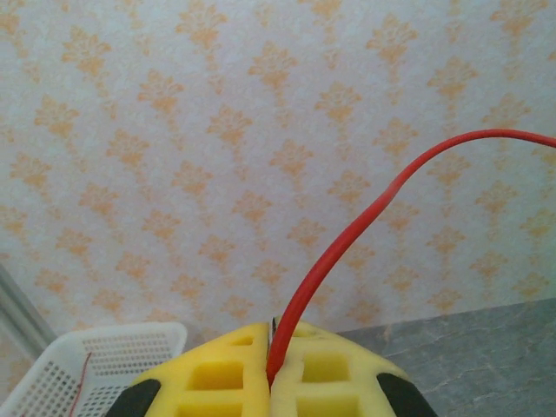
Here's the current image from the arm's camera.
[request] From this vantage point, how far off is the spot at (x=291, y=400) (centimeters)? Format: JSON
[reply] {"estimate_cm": 5.6}
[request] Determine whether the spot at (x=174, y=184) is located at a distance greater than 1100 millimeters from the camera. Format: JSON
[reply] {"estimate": false}
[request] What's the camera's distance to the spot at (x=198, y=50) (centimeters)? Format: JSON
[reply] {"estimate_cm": 40.2}
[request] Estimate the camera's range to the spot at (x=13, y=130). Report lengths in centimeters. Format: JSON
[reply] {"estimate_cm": 44.2}
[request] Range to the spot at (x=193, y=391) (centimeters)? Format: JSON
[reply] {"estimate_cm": 6.0}
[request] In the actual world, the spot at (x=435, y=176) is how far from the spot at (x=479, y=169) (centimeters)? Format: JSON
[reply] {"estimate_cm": 6.2}
